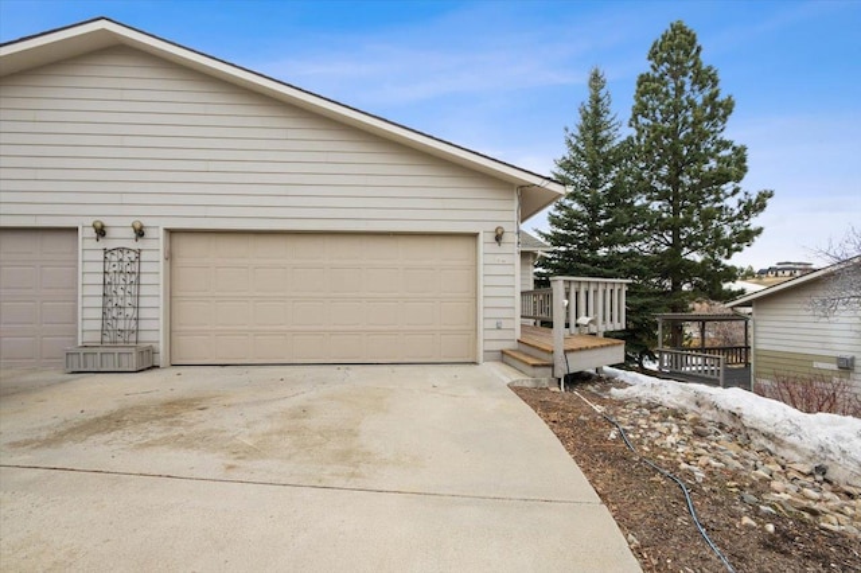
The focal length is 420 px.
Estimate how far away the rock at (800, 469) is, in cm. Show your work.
Opposite edges: (786, 465), (813, 473)
True span ≈ 19.1 cm
Apparent span = √((813 - 786)² + (473 - 465)²) = 28 px
Distance = focal length · true span / apparent span = 420 · 19.1 / 28 = 286.5 cm
